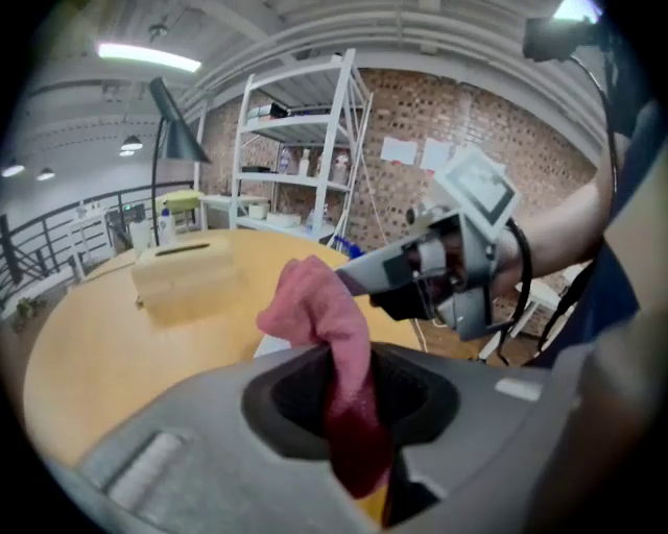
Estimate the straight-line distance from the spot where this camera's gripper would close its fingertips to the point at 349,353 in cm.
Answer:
2.6

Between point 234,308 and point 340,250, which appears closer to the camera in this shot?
point 234,308

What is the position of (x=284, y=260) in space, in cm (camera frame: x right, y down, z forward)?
(-17.8, -1.4, 47.8)

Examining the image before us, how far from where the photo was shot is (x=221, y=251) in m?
0.297

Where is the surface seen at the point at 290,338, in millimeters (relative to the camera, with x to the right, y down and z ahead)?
(-36, 53, 104)

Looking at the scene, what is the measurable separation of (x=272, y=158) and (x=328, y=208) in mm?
946

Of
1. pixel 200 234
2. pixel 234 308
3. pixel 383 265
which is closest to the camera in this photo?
pixel 383 265

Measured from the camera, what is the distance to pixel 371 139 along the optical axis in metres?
1.137

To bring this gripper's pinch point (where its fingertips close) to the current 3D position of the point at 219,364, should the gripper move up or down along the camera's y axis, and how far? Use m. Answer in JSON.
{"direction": "down", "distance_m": 0.089}

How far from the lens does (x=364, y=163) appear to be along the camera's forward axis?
4.031 feet

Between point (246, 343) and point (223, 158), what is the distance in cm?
280.9

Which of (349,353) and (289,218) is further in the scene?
(289,218)

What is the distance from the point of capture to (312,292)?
102 mm

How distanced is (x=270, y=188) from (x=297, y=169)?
0.472 m

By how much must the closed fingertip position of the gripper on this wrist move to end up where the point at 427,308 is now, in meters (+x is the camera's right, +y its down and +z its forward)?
(0.073, -0.012, 0.025)

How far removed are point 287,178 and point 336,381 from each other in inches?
43.97

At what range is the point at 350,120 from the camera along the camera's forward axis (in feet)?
2.815

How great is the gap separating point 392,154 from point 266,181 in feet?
4.699

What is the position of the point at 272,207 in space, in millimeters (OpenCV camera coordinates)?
(-809, -687, 1719)

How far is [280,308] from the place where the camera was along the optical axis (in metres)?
0.105

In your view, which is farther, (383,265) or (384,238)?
(384,238)

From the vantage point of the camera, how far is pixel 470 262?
0.286ft

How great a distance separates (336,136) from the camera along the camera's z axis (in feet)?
3.222

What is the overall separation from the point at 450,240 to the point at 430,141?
1479 mm

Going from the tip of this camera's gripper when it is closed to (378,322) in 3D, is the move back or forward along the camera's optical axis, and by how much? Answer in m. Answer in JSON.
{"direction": "forward", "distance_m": 0.201}

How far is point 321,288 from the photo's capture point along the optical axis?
102 mm

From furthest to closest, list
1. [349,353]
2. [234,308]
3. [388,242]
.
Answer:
[388,242], [234,308], [349,353]
